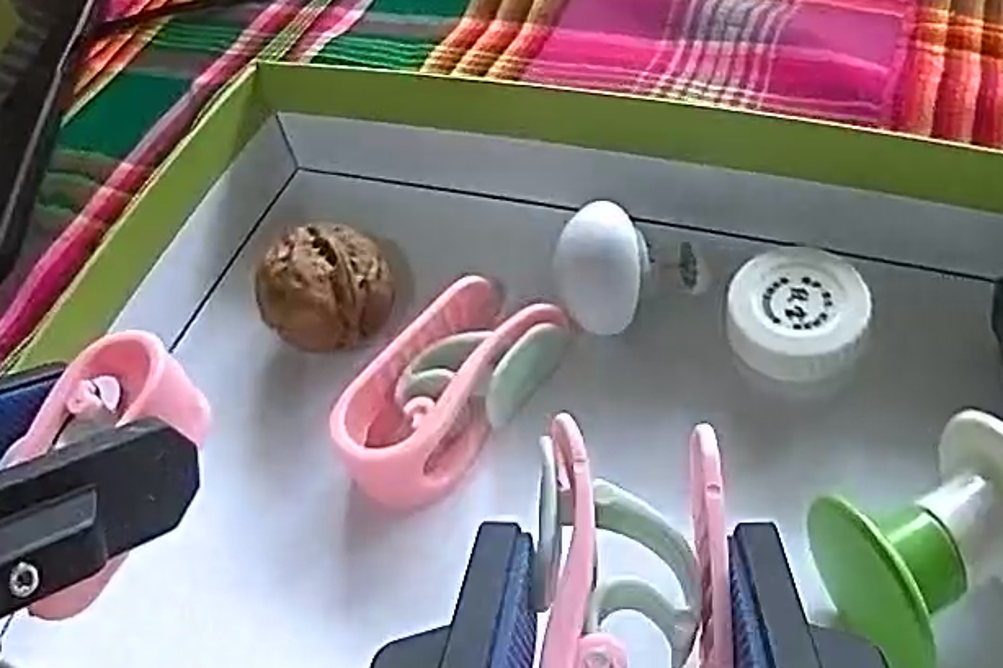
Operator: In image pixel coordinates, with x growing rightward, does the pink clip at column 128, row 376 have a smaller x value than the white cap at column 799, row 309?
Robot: Yes
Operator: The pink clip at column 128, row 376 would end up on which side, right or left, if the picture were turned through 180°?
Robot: Right
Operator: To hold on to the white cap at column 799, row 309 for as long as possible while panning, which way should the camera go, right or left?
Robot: Right
